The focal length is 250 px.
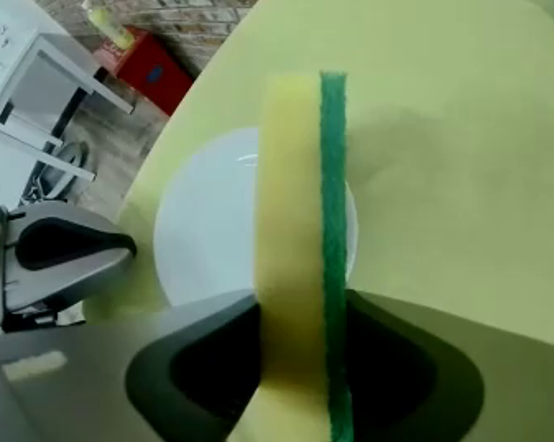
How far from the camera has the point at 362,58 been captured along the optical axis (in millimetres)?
174

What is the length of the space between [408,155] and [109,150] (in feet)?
5.886

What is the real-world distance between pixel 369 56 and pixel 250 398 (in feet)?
0.792

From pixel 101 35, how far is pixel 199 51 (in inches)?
34.60

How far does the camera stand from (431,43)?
0.506ft

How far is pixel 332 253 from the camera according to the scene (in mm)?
90

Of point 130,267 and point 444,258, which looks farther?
point 130,267

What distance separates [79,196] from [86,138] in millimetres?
452

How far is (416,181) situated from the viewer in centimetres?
14.7

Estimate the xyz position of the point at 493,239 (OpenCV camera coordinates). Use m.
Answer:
(0.135, 0.017, 0.124)

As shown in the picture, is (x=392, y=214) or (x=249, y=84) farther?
(x=249, y=84)

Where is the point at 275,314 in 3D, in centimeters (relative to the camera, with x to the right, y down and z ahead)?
(-0.1, 3.4, 9.2)

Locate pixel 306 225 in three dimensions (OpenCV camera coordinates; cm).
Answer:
(1.1, 0.2, 9.1)

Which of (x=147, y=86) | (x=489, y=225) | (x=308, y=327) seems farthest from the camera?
(x=147, y=86)

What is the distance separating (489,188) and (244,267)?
0.174m

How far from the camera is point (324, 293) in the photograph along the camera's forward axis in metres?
0.089

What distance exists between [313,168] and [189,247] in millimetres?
130

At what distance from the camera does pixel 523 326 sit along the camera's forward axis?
11.0 cm

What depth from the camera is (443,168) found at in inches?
5.58

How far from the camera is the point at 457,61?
0.144 metres

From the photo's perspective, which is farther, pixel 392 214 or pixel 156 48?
pixel 156 48

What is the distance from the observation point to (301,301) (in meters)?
0.090

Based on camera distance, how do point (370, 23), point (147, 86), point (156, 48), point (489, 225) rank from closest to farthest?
point (489, 225), point (370, 23), point (156, 48), point (147, 86)
